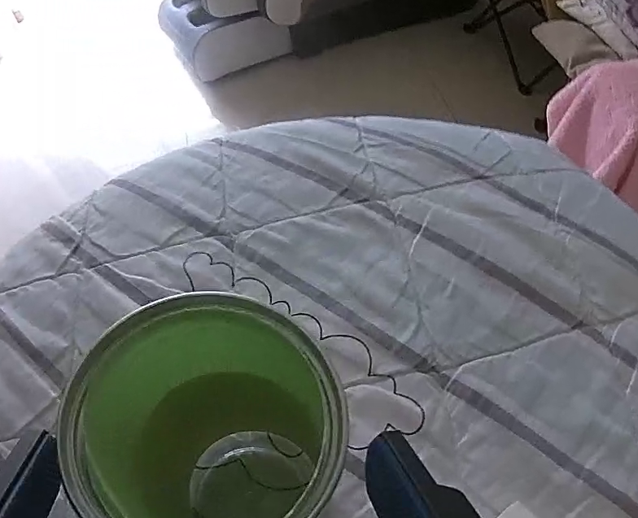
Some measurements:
The spot at pixel (349, 175) and the spot at pixel (102, 132): which of them is farther from the lens?
Answer:
spot at pixel (102, 132)
Could you estimate how far the spot at pixel (347, 2) is from the camera, in metres?
Answer:
1.49
i need the depth for the spot at pixel (517, 287)
(Unit: metres)
Answer:
0.26
Guess how far the spot at pixel (79, 296) is from the lens. (Unit: metres)
Answer:
0.28
What's the depth of the spot at pixel (128, 76) in this frame, in metres?
Answer:
1.73
Guess how far the spot at pixel (45, 37) is from the lens. (Unit: metres)
Answer:
2.12
